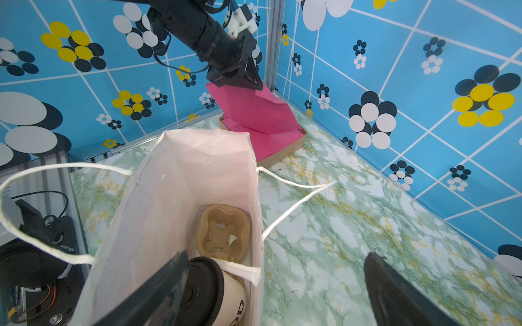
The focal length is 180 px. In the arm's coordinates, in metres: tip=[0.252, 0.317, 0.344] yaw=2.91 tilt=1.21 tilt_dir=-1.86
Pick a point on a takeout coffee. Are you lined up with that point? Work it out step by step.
Takeout coffee: pixel (215, 293)
Where the gripper would land if it went straight down: (259, 291)
Error right in the image ≈ -0.051 m
Error up in the image ≈ 0.012 m
Image right, in the arm's axes = (cos(yaw), sin(yaw)) = (cos(2.91), sin(2.91)) = (-0.973, 0.230)
Image up, in the arm's axes = (-sin(yaw), cos(yaw)) = (-0.230, -0.973)
Move = error right * image right + error up * image up = -0.051 * (-0.973, 0.230) + 0.012 * (-0.230, -0.973) = (0.047, -0.023) m
Target = tip + move = (0.252, 0.317) + (0.047, -0.023) = (0.299, 0.294) m
Length of the move = sqrt(0.047^2 + (-0.023)^2) = 0.052 m
Lined up (within 0.02 m)? 0.052 >= 0.02, so no
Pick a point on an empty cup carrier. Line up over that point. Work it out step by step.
Empty cup carrier: pixel (223, 231)
Where the gripper would land if it went straight down: (259, 291)
Error right in the image ≈ -0.070 m
Error up in the image ≈ 0.136 m
Image right, in the arm's axes = (cos(yaw), sin(yaw)) = (cos(2.91), sin(2.91)) = (-0.973, 0.230)
Image up, in the arm's axes = (-sin(yaw), cos(yaw)) = (-0.230, -0.973)
Move = error right * image right + error up * image up = -0.070 * (-0.973, 0.230) + 0.136 * (-0.230, -0.973) = (0.037, -0.148) m
Target = tip + move = (0.252, 0.317) + (0.037, -0.148) = (0.289, 0.169) m
Length of the move = sqrt(0.037^2 + (-0.148)^2) = 0.153 m
Lined up already (within 0.02 m)? 0.153 >= 0.02, so no
